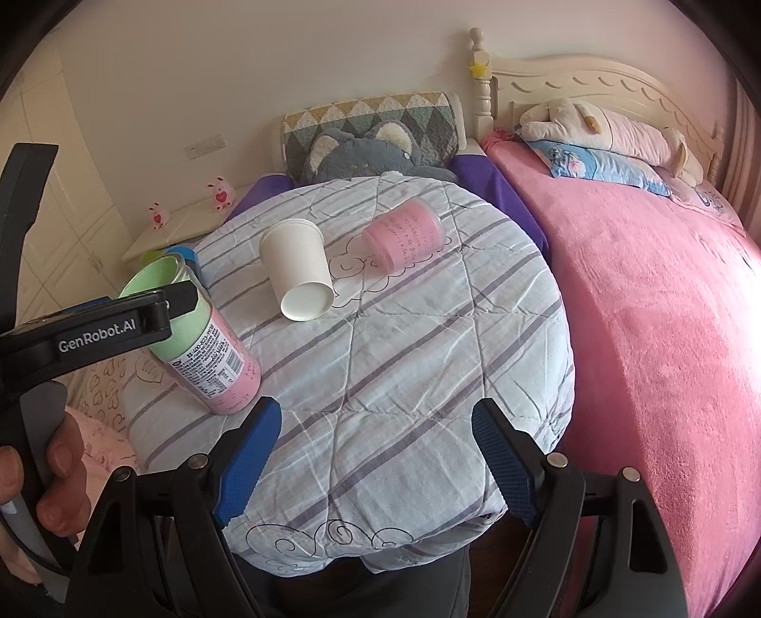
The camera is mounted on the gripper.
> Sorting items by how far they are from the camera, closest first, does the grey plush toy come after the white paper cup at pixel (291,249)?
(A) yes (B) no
A
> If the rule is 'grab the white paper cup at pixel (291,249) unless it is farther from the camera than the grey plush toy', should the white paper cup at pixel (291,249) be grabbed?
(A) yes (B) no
A
